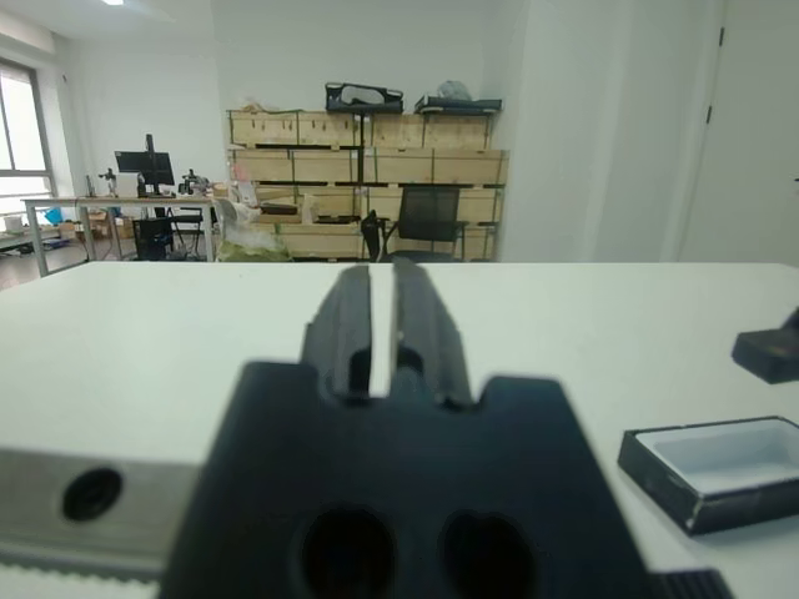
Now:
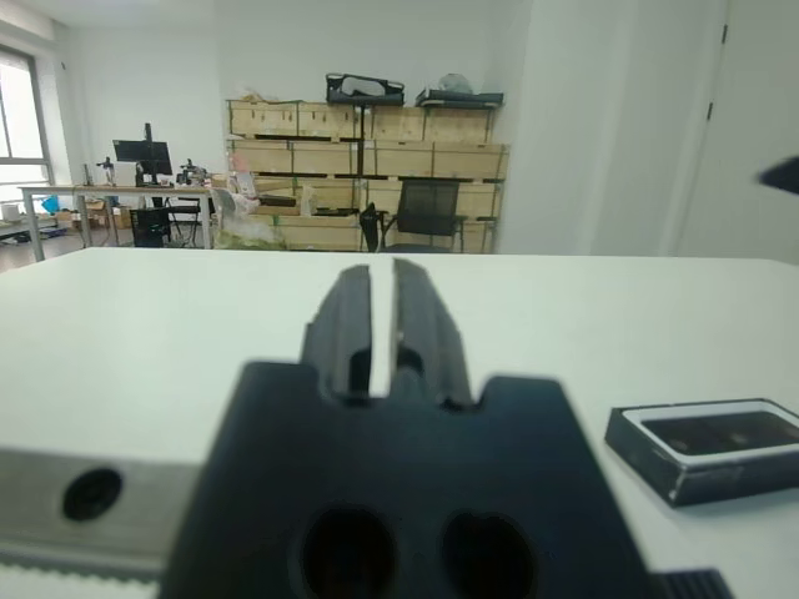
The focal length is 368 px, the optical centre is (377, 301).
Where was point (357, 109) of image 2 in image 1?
[357, 117]
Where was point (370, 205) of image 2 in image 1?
[371, 212]
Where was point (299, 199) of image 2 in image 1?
[300, 207]
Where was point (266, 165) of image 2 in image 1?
[267, 174]
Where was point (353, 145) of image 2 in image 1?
[353, 153]
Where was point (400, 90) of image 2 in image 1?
[399, 98]
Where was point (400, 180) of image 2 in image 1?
[400, 187]
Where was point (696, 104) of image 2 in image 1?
[695, 106]
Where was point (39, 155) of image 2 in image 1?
[41, 167]
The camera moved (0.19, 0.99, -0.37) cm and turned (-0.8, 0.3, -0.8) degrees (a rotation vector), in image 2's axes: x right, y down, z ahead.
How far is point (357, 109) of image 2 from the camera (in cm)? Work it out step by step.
Same point in image 1: (357, 117)
Lens distortion: small
Corrected for the turn = (357, 117) rotated by (0.8, -0.3, 0.8) degrees = (358, 110)
Parallax in x = 358 - 357 = 1 px, too small to triangulate
Depth by eye ~ 265.3 cm
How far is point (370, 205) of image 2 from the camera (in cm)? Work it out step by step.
Same point in image 1: (371, 212)
Lens distortion: small
Corrected for the turn = (371, 212) rotated by (0.8, -0.3, 0.8) degrees = (370, 206)
Parallax in y = 206 - 205 = 1 px, too small to triangulate
Depth by eye ~ 278.5 cm
